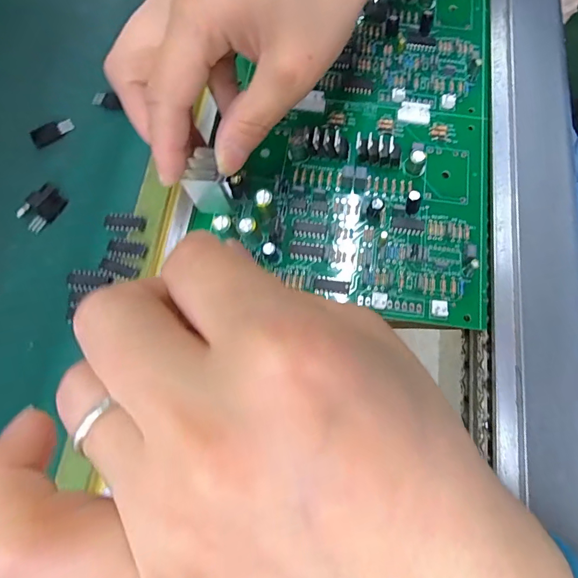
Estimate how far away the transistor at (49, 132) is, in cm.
22.3
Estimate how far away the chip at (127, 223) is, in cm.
19.6
